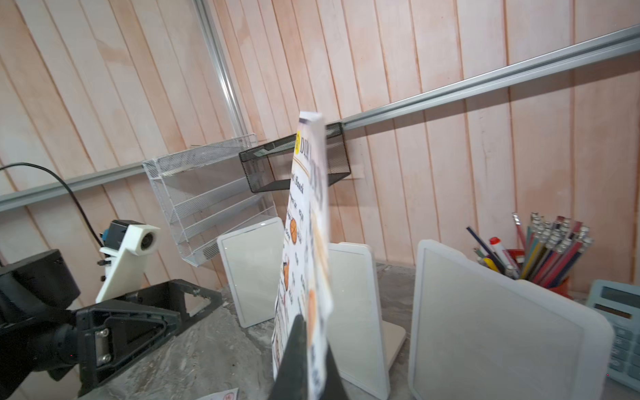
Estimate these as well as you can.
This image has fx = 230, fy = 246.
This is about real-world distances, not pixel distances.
The spot at pixel (522, 285) lies at a distance from the spot at pixel (563, 201) of about 34.6 centimetres.
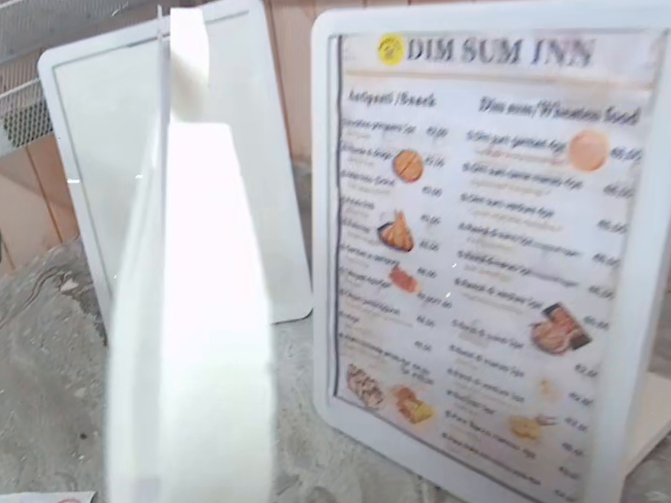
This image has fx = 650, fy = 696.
The spot at pixel (480, 72) lies at a distance from the spot at pixel (385, 460) of about 20.6 centimetres.
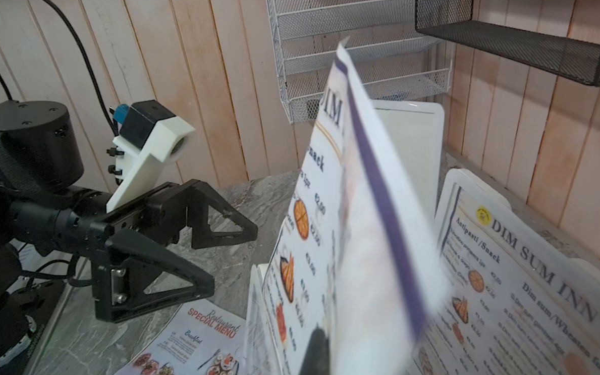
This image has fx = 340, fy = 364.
The spot at pixel (583, 308) lies at a distance from the spot at pixel (268, 164) of about 64.3 centimetres.
